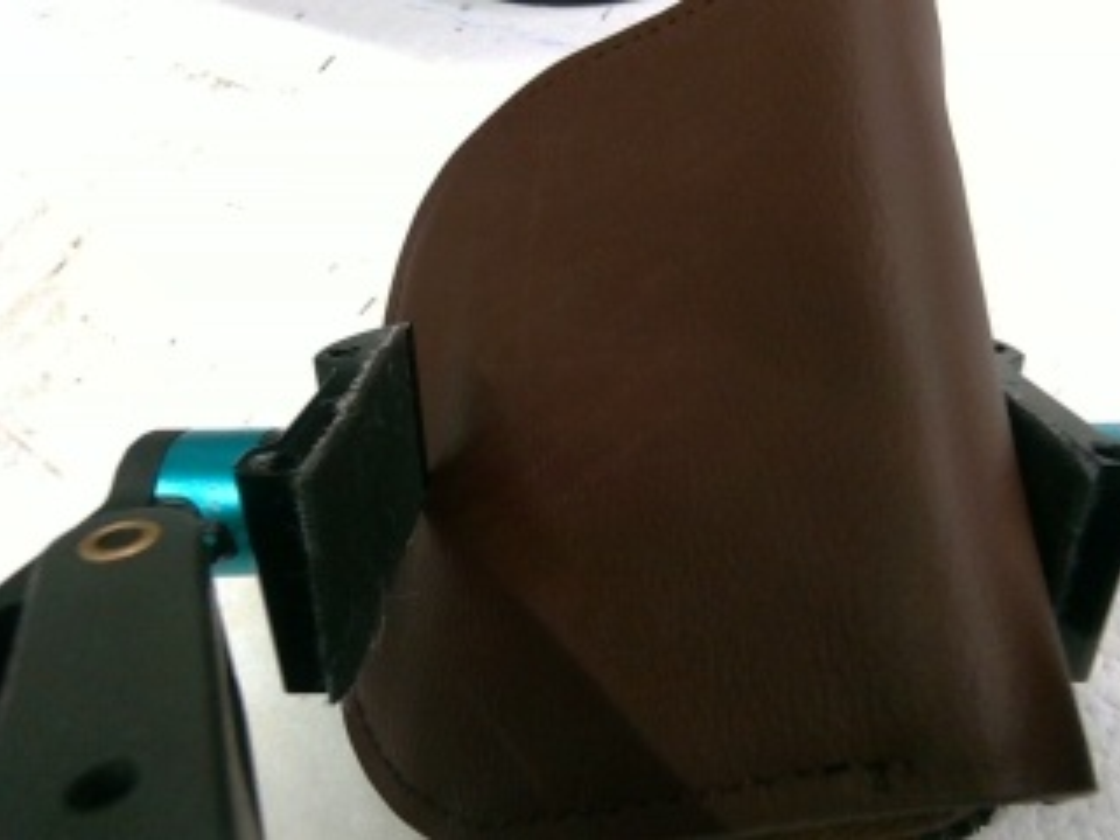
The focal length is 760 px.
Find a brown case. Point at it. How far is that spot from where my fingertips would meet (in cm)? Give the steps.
Where the fingertips would meet: pixel (657, 463), depth ≈ 11.2 cm
Brown case: pixel (715, 642), depth ≈ 8.0 cm
Ahead = object depth − fingertip depth = 8.0 − 11.2 = -3.2 cm
Right of the fingertips ≈ 0.4 cm
Down from the fingertips ≈ 1.7 cm
Total distance = √(ahead² + right² + down²) = √((-3.2)² + 0.4² + 1.7²) = 3.6 cm
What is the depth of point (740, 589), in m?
0.08
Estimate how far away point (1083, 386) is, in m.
0.11
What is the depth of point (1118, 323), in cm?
11.3
